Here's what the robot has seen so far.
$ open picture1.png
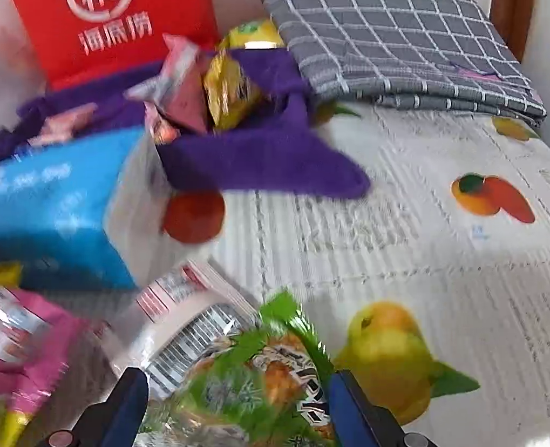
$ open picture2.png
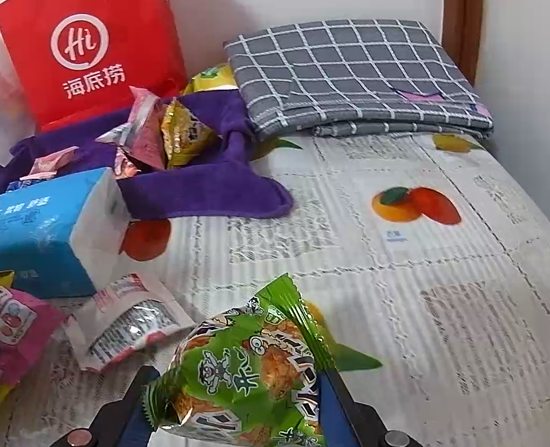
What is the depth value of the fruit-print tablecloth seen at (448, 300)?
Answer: It's roughly 19.2 cm from the lens.
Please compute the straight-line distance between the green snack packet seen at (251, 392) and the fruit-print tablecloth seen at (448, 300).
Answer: It's about 15.4 cm.
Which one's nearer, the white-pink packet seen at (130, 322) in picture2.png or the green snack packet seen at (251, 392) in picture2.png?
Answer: The green snack packet, I think.
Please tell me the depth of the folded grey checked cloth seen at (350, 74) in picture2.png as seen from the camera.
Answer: Approximately 41.9 cm.
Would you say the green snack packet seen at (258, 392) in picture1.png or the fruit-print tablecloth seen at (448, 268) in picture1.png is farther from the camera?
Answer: I'd go with the fruit-print tablecloth.
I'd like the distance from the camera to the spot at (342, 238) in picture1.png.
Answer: It's 19.6 cm away.
